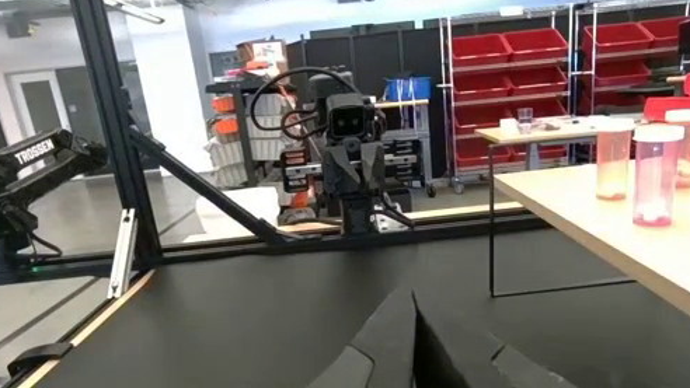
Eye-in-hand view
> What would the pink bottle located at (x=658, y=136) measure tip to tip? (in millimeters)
64
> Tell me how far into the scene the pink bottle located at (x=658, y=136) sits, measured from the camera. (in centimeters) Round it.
28
